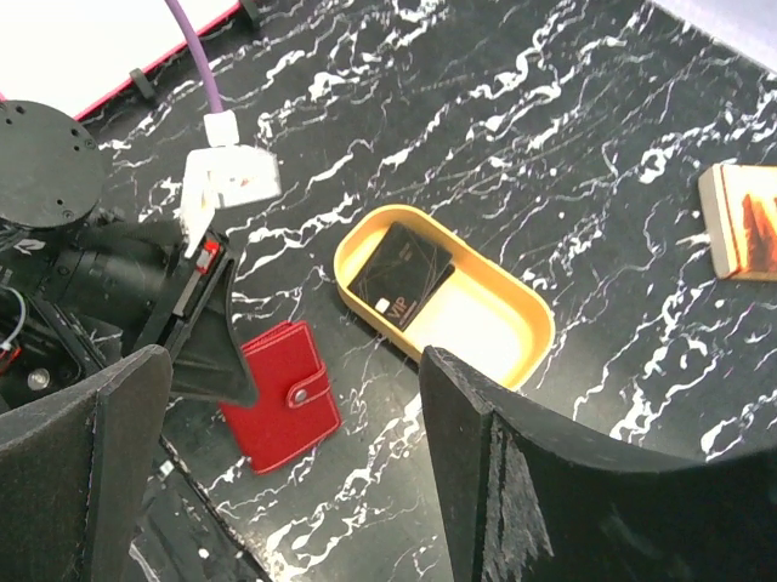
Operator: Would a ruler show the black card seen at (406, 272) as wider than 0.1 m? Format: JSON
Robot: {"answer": false}
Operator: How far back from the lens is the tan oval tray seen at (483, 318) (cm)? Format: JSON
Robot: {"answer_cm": 46.7}
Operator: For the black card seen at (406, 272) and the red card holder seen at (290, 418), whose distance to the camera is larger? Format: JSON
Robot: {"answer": "black card"}
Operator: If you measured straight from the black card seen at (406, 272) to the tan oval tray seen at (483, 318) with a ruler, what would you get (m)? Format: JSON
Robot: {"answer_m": 0.081}
